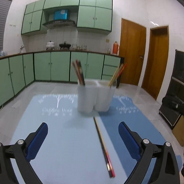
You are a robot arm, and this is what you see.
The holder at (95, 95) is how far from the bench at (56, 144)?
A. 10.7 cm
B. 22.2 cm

B. 22.2 cm

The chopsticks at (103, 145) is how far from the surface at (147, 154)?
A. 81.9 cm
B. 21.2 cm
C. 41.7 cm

B. 21.2 cm

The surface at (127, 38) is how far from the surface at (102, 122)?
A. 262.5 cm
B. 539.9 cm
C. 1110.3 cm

A. 262.5 cm

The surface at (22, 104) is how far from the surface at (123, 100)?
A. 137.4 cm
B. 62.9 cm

A. 137.4 cm

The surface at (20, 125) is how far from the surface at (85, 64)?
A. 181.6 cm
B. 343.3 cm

A. 181.6 cm

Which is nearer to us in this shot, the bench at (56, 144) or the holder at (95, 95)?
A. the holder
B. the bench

B. the bench

